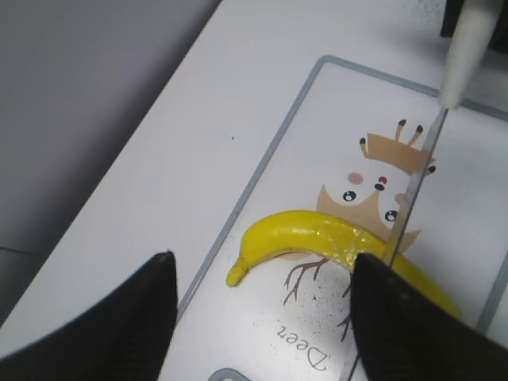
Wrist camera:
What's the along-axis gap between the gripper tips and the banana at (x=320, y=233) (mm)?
176 mm
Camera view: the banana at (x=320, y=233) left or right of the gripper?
right
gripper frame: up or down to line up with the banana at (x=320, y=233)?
down
